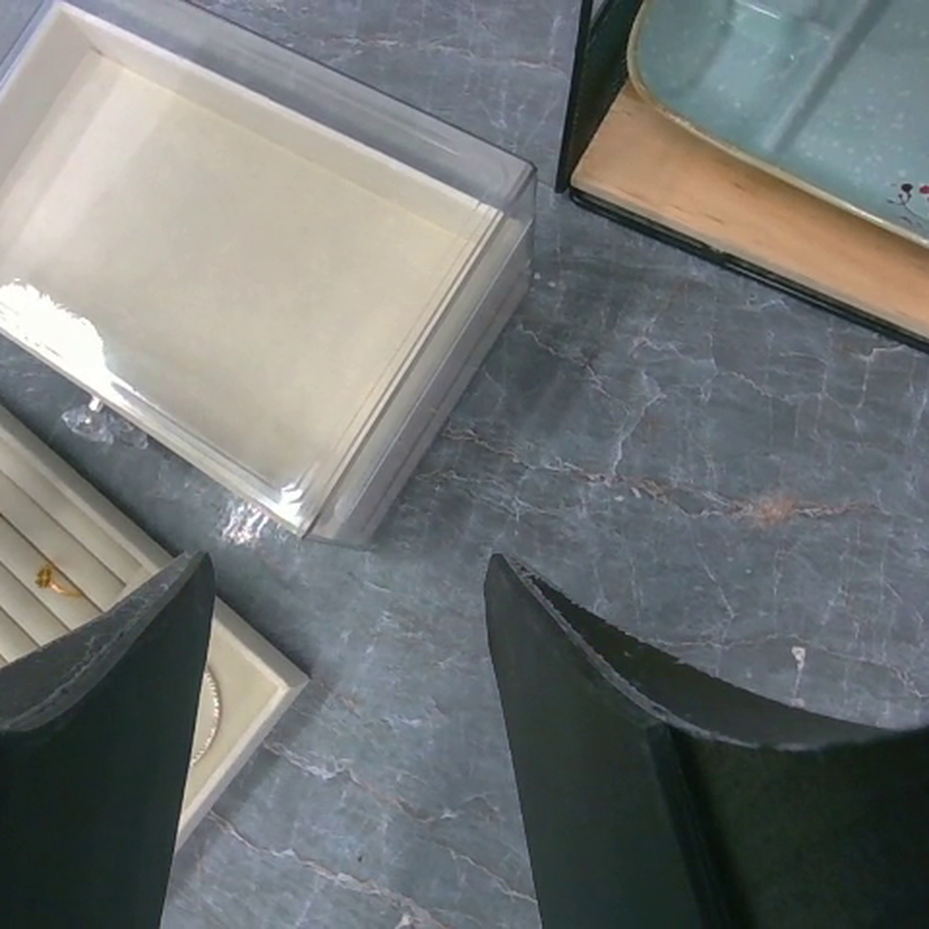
In the left-right direction, how far is the tray at <41, 552> from the fingers? Measure in centimetres. Number only. Use signs: + is right.
Answer: -14.2
How far should I advance the hand so its fingertips are level with the tray at <41, 552>? Measure in centimetres. Number only.
Answer: 11.3
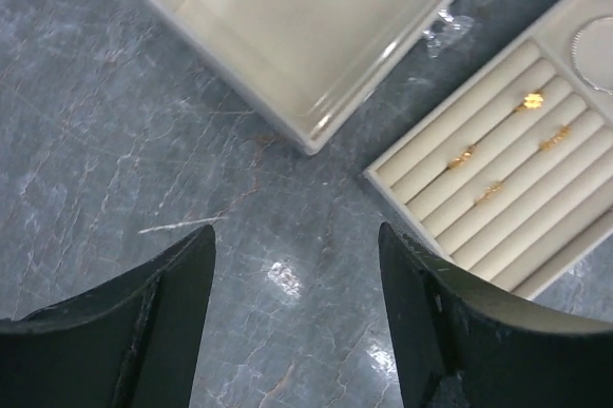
In the left-right direction, how far is the beige tray box at <564, 197> from the fingers? Measure in centimetres. Number only. Count right as positive.
Answer: +18.0
How far should I advance the hand so its fingertips are level with the beige tray box at <564, 197>? Measure in centimetres. Number only.
Answer: 8.8
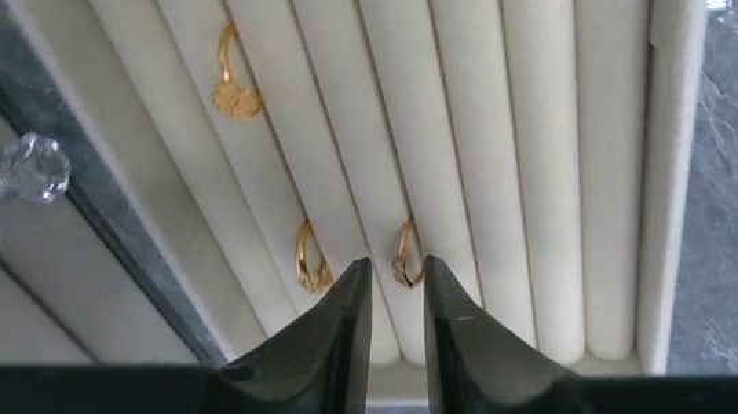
In the left-right direction, how far is the crystal knob at <32, 168> from the fingers? Measure in centimetres. Number only. Count right as positive.
Answer: -10.0
How far should I advance the hand so its fingertips are level with the crystal knob at <32, 168>? Measure in centimetres. Number only.
Answer: 1.9
